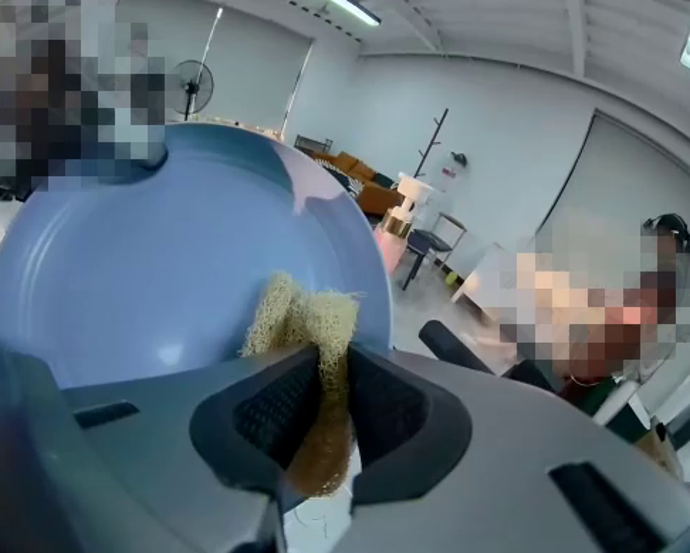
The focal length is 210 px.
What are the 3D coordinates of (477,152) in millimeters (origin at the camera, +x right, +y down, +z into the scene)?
(1623, -1415, 2073)

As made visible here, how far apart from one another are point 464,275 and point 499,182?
115.4 centimetres

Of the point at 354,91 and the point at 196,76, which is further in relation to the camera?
the point at 354,91

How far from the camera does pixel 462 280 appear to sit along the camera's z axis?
2.476 meters

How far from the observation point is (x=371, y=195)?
2801mm

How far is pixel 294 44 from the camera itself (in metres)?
2.354

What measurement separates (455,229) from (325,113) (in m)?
3.458

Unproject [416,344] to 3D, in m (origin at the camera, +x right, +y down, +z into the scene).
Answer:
(0.507, 0.494, 1.500)

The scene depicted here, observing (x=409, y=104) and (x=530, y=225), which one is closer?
(x=530, y=225)

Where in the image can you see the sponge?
(332, 319)

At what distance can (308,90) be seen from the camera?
3.070m

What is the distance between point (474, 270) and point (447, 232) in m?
0.543

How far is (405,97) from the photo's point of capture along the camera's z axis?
2.569 metres

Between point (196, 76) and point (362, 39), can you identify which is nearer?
point (196, 76)

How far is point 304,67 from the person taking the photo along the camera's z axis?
8.918 feet

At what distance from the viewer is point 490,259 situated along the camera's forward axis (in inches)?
70.71

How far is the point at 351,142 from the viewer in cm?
352.8

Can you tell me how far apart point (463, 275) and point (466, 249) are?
1.025 feet
